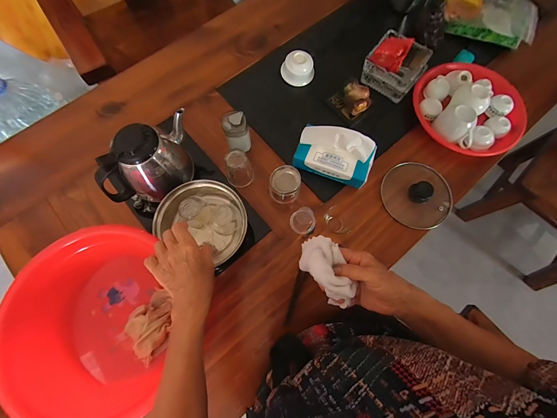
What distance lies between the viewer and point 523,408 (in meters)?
0.201

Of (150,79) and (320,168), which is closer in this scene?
(320,168)

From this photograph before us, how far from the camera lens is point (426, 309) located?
1.098 ft

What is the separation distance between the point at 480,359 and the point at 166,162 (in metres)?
0.561

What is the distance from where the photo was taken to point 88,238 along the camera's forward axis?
1.392 ft

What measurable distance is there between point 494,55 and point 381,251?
62.2 centimetres

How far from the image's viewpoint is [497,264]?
1216mm

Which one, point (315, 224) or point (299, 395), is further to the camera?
point (315, 224)

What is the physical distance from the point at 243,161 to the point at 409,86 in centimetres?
43.5

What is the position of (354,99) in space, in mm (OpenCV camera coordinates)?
(180, -260, 631)

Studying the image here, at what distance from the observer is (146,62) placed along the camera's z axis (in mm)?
678

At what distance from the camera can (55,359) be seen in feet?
1.442

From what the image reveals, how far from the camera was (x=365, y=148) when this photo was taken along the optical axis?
52.5 cm

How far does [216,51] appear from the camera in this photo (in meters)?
0.688

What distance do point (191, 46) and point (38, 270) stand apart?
1.989 ft

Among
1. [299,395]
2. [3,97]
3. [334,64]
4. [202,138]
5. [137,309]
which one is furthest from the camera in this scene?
[3,97]

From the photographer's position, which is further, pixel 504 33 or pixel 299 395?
pixel 504 33

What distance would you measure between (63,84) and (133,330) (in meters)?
1.403

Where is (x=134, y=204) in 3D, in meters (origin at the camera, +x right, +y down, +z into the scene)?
(-0.310, -0.009, 0.570)

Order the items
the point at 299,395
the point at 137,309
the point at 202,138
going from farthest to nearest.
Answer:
the point at 202,138 > the point at 137,309 > the point at 299,395

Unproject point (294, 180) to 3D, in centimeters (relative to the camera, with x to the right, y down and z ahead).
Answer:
(3.1, -5.7, 52.9)

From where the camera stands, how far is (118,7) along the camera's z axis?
1244mm

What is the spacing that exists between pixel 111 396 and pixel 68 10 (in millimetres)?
1078
